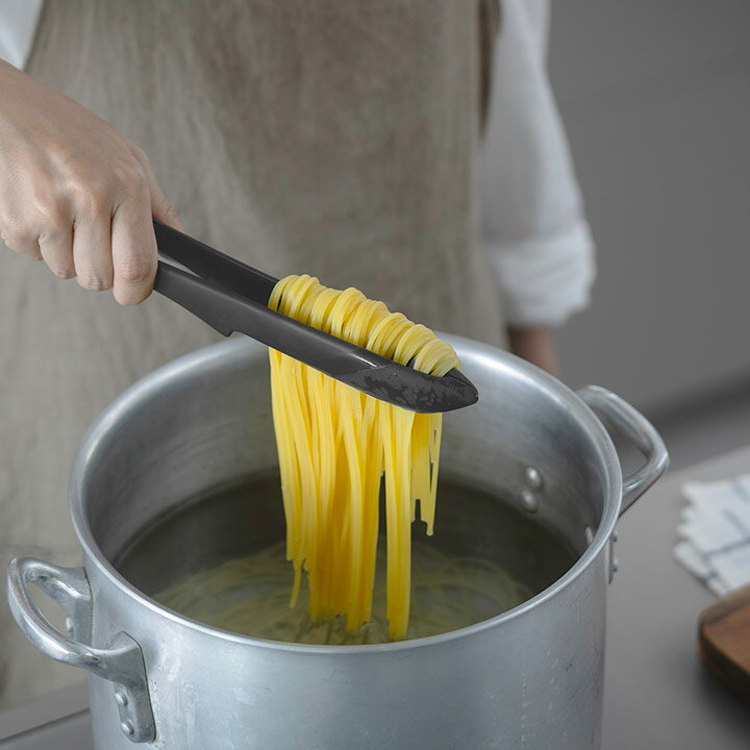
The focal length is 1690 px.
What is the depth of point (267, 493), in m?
0.939
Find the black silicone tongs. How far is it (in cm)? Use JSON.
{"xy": [295, 339], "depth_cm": 76.8}
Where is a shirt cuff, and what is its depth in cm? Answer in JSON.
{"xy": [545, 276], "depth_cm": 133.6}
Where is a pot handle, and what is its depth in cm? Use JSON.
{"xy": [80, 628], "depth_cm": 78.0}
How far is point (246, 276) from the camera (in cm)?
83.0
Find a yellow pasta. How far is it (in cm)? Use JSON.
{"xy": [353, 456], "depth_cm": 87.2}
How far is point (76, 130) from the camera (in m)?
0.825
